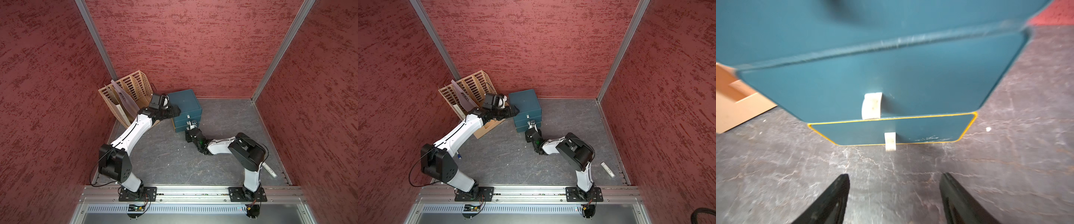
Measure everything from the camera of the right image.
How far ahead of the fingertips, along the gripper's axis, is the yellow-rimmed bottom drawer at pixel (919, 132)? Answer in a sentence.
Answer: Along where the gripper points, the separation between its tips and the yellow-rimmed bottom drawer at pixel (919, 132) is 6.4 centimetres.
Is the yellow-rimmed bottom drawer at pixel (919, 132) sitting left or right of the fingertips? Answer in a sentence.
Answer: Measured against the claw, the yellow-rimmed bottom drawer at pixel (919, 132) lies right.
